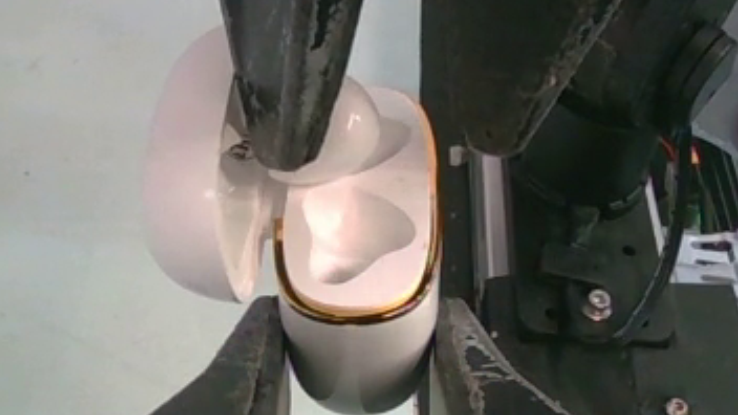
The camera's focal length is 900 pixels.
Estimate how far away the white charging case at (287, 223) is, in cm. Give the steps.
Physical size ≈ 4.0 cm
Edge pixels: (146, 174), (437, 275)
Size in pixels = √((437 − 146)² + (275 − 174)²) = 308 px
Depth = focal length × physical size ÷ size in pixels = 900 × 4.0 ÷ 308 = 11.7 cm
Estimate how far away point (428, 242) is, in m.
0.123
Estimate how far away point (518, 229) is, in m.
0.424
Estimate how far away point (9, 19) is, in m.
0.505
